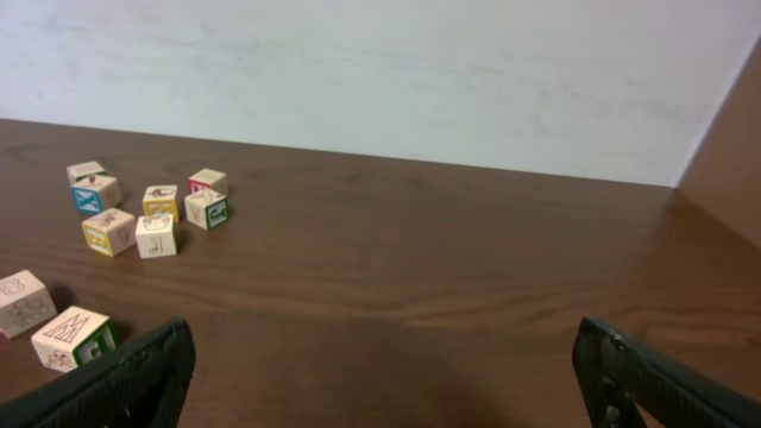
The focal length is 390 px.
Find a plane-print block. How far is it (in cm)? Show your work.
Location: (109, 227)
Endpoints: (103, 213), (120, 251)
Apparent span = √((120 − 103)² + (251 − 213)²) = 42 px
True span ≈ 3.8 cm
Depth = focal length × true span / apparent span = 390 × 3.8 / 42 = 35.3 cm
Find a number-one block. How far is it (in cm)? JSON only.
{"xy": [77, 338], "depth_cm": 24.1}
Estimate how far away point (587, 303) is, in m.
0.38
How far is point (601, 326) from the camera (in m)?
0.09
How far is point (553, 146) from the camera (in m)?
0.62
